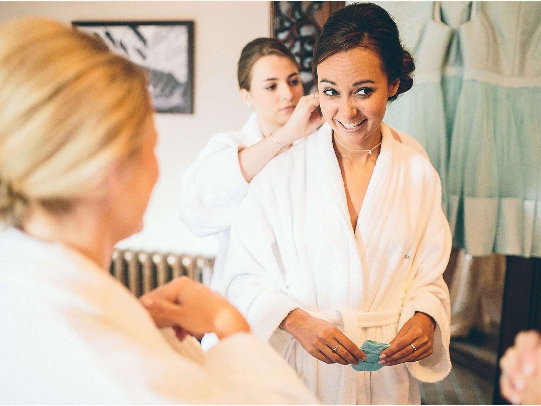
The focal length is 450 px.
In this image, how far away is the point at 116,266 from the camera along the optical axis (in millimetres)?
2758

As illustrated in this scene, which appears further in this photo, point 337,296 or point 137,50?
point 137,50

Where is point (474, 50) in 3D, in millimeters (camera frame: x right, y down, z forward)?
(799, -594, 1758)

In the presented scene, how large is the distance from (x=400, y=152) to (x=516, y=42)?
0.91 meters

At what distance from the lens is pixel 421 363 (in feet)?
4.12

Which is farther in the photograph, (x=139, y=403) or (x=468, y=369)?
(x=468, y=369)

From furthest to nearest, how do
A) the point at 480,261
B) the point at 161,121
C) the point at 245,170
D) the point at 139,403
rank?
the point at 161,121 → the point at 480,261 → the point at 245,170 → the point at 139,403

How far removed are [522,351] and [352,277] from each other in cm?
49

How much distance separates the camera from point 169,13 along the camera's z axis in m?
2.45

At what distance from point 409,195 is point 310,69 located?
3.52 ft

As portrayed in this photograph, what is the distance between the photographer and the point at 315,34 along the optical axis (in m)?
2.10

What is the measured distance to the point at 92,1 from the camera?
254 centimetres

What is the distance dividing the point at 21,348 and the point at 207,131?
2098 mm

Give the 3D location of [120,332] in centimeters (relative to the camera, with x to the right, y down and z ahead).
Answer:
(-19, 16, 56)

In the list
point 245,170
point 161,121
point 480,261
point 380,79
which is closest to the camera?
point 380,79

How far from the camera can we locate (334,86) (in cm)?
118

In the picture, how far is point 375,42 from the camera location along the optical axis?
1159mm

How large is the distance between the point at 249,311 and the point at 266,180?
1.20 feet

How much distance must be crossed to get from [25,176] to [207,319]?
34cm

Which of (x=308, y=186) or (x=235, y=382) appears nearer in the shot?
(x=235, y=382)

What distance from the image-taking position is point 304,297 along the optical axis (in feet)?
3.98

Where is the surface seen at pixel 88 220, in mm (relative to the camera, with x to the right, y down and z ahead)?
(-258, 25, 641)

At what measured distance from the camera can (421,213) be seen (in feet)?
4.19
